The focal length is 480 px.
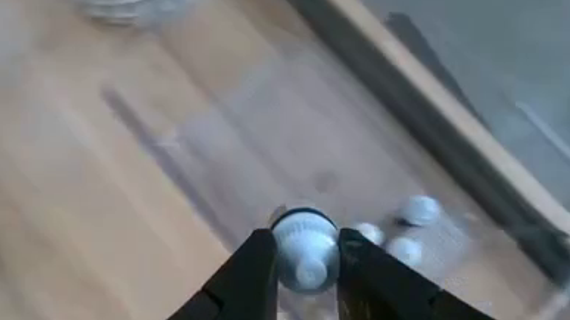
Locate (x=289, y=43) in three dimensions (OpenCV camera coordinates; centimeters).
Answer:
(0.3, -8.7, 36.1)

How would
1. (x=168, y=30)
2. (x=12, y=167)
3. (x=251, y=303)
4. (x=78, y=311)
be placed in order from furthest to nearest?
(x=168, y=30), (x=12, y=167), (x=78, y=311), (x=251, y=303)

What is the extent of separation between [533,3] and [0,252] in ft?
4.646

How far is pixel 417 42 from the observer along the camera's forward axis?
14.41 inches

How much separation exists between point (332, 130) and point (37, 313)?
0.237 metres

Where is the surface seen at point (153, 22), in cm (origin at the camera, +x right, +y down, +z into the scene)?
(-10.1, -10.5, 36.2)

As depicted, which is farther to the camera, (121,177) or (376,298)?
(121,177)

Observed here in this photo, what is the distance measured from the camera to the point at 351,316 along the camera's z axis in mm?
88

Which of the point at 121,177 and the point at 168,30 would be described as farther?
the point at 168,30

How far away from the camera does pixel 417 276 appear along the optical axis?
0.080 m

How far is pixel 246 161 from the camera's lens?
0.338m

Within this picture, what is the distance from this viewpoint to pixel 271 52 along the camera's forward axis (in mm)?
359

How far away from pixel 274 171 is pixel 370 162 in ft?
0.222

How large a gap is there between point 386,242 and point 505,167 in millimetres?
95

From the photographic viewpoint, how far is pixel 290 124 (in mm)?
346

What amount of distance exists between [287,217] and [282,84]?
9.83 inches

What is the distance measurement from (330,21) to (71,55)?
0.197 meters

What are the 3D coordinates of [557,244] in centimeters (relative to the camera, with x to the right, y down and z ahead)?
(17.8, 5.5, 31.9)

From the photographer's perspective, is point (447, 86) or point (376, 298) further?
point (447, 86)

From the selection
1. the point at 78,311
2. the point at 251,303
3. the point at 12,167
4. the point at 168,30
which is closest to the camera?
the point at 251,303

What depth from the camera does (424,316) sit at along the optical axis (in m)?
0.067

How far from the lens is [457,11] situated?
1312mm

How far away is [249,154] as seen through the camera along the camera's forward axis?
0.340 metres
